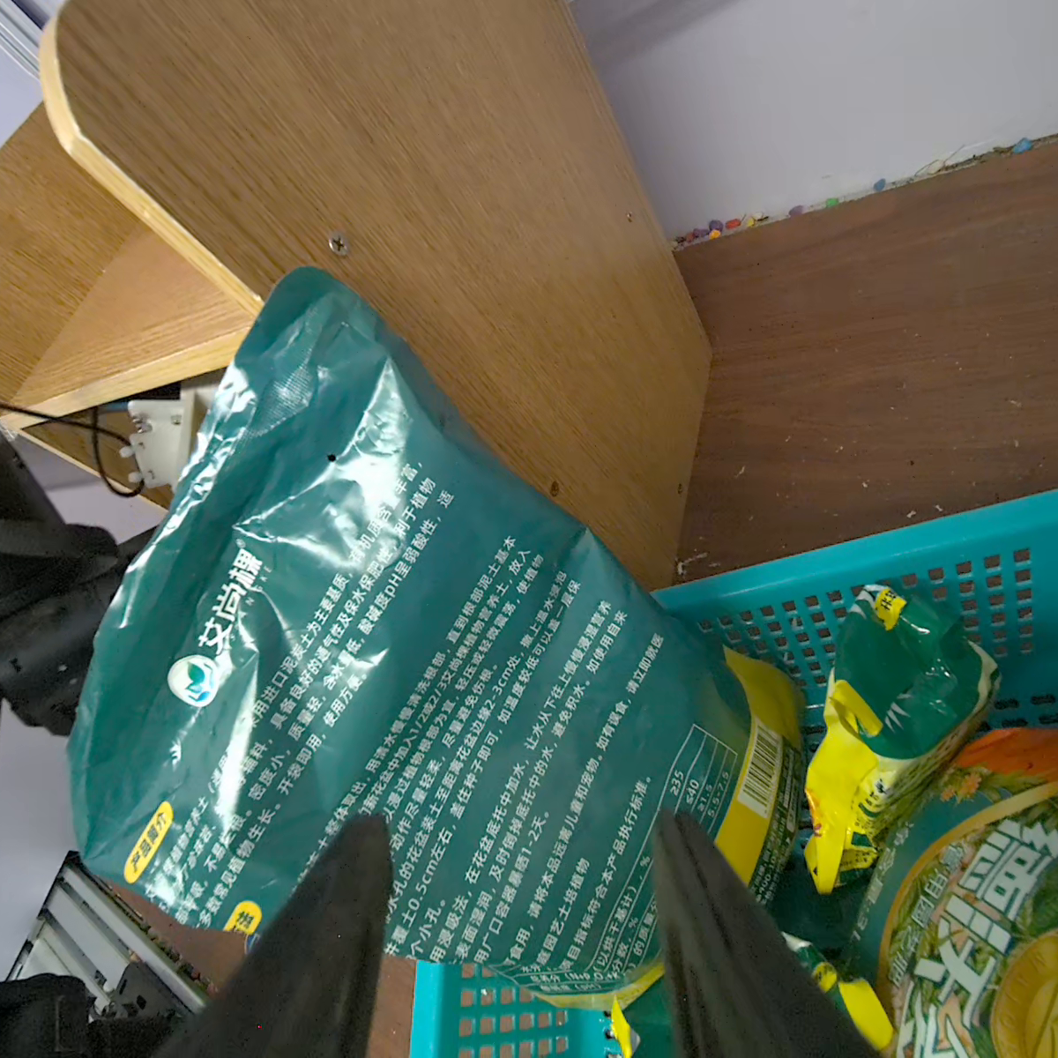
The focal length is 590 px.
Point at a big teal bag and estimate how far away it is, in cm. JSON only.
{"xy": [376, 637], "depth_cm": 20.4}
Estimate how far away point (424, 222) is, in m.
0.24
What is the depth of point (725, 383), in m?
0.50
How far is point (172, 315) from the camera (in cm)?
25.6
